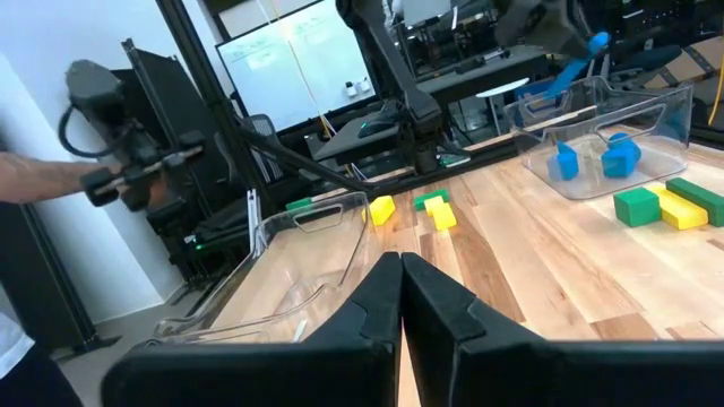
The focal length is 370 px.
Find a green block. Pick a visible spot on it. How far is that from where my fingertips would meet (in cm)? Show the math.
Where the fingertips would meet: pixel (405, 267), depth ≈ 10.9 cm
Green block: pixel (637, 205), depth ≈ 38.5 cm
Forward = object depth − fingertip depth = 38.5 − 10.9 = 27.6 cm
Right of the fingertips ≈ 27.1 cm
Down from the fingertips ≈ -1.8 cm
Straight-line distance = √(forward² + right² + down²) = √(27.6² + 27.1² + (-1.8)²) = 38.7 cm
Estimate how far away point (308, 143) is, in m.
3.009
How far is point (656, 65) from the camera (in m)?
3.135
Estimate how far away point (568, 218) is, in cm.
45.5
